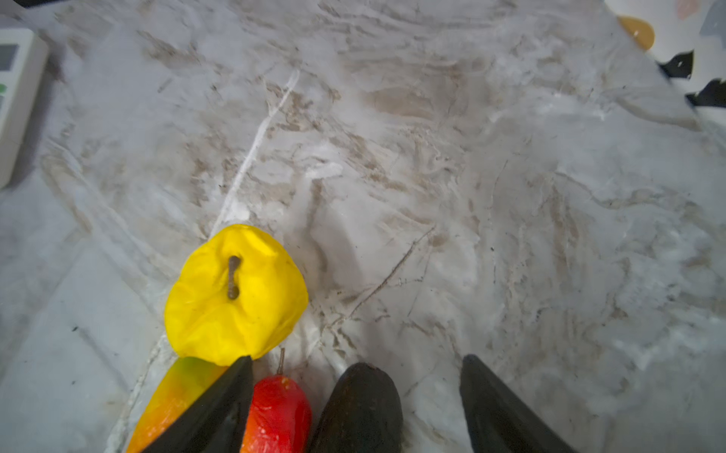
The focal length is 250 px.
Pick the nearer of the spot at <493, 158> and the spot at <127, 422>.
spot at <127, 422>
In this image, is the spot at <482, 350> over 9 centimeters away from the camera? (Y/N)
Y
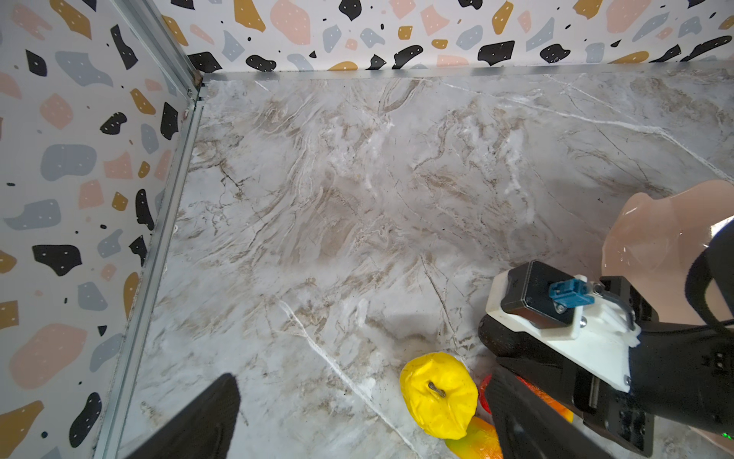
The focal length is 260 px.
Pick the nearer of the spot at <557, 391> and the spot at <573, 175>.
spot at <557, 391>
In this image, is the spot at <438, 207> over 60 centimeters away from the camera? (Y/N)
N
